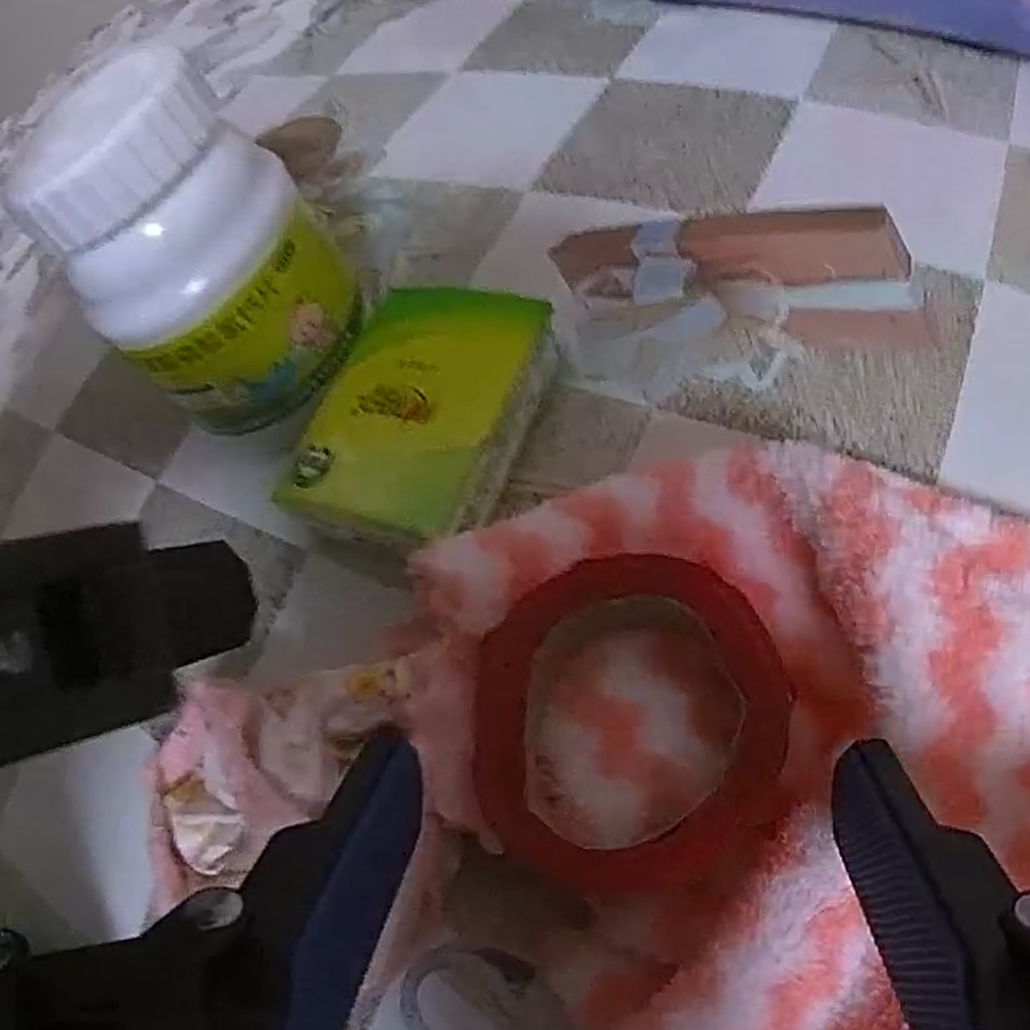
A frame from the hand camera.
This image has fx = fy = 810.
Question: How wide should I open the fingers to get around the red tape roll (cm)?
Answer: approx. 5.1 cm

Question: Determine the distance from the pink-and-white striped fuzzy cloth seen at <946, 627> to the red tape roll seen at <739, 805>. Report lengths in cm.
Answer: approx. 4.1 cm

Question: How far off is the red tape roll from whoever took this picture (cm)?
Answer: approx. 11.6 cm

